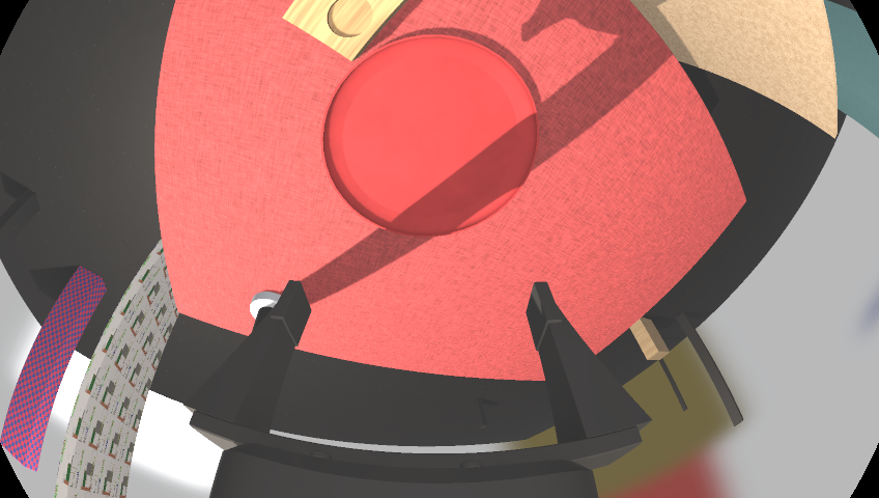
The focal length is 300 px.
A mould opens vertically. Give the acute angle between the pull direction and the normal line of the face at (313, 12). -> ~0°
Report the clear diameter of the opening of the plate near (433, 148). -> ~25cm
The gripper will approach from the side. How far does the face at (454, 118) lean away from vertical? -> ~90°
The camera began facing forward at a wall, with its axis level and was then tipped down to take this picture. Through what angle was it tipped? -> ~49°
